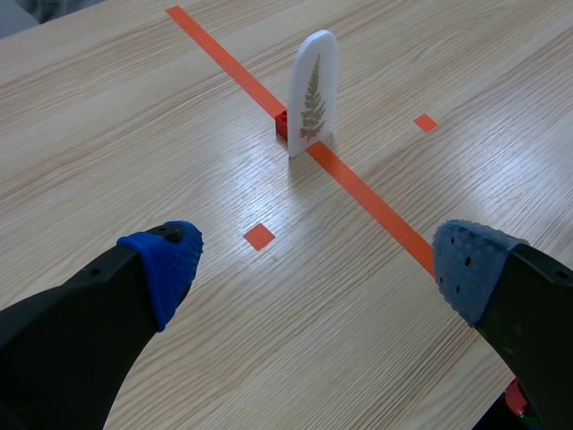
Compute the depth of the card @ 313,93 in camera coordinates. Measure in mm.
290 mm.
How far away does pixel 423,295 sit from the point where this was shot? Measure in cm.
28.3 cm.
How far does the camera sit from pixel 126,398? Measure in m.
0.244 m.
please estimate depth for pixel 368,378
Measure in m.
0.255 m.
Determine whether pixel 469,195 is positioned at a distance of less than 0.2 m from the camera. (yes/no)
No.
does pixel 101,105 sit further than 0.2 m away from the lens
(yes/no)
Yes.
